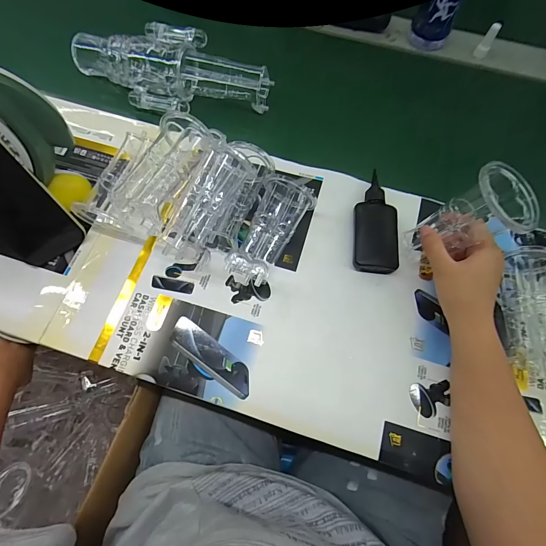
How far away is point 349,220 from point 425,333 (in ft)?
0.551

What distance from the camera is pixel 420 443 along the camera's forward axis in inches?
13.35

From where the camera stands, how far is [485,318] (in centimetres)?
31.7

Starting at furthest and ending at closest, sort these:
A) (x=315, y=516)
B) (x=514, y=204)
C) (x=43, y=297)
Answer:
(x=43, y=297) > (x=315, y=516) > (x=514, y=204)

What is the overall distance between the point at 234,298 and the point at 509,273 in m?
0.337

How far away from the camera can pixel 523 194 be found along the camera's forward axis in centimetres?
30.4

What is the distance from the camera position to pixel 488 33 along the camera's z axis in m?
0.530

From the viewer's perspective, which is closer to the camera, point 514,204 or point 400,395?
point 514,204

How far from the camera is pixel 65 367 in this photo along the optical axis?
0.587m

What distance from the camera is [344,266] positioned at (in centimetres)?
40.2

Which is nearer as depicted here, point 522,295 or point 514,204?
point 514,204

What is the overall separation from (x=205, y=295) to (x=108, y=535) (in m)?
0.349

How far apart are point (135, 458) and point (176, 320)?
0.246 m

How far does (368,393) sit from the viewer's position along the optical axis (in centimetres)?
35.7

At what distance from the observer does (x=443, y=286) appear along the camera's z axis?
340mm

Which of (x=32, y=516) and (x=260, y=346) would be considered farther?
(x=32, y=516)

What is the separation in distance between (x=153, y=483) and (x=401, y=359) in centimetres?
35.7

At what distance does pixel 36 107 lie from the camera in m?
0.326

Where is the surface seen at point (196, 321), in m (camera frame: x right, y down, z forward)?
(-0.092, 0.057, 0.378)

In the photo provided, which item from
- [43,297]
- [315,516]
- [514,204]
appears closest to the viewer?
[514,204]

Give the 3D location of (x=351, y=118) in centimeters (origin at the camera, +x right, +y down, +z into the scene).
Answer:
(17.5, -34.3, 70.5)

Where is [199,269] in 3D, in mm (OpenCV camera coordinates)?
(-92, -4, 399)

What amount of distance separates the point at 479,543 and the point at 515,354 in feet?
0.608
